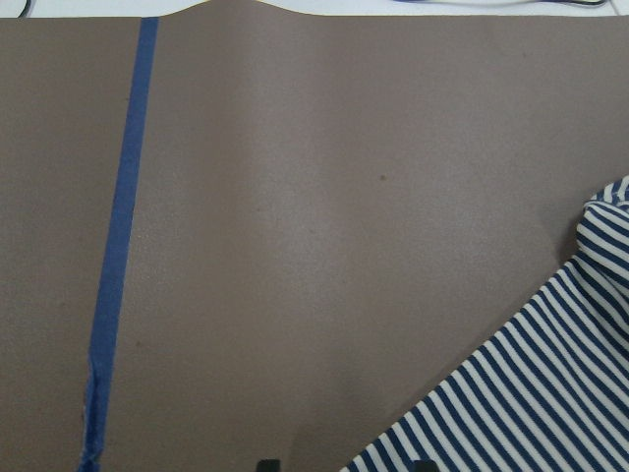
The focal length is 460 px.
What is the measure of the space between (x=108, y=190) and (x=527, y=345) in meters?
0.197

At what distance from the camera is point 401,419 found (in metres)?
0.173

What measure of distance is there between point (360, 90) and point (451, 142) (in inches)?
2.22

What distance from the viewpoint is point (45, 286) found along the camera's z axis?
19.2cm

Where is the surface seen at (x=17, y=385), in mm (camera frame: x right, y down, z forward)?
(-114, 56, 174)

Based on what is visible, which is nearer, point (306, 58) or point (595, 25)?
point (306, 58)

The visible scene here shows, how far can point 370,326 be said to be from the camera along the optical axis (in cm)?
18.9

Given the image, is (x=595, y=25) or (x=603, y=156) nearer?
(x=603, y=156)

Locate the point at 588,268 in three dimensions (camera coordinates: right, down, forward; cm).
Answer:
(12.2, 1.4, 20.4)

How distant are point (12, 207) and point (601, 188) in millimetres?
282

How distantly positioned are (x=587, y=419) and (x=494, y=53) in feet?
0.654

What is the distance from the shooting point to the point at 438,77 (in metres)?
0.256

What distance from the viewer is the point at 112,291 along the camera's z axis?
7.54 inches

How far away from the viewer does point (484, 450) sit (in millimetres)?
169

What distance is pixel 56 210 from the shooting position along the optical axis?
208mm

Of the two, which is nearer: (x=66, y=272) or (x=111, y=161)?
(x=66, y=272)

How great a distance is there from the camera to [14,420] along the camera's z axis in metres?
0.168

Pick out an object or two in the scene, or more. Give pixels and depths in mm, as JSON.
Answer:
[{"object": "sleeve hem", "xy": [531, 392], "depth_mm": 179}]
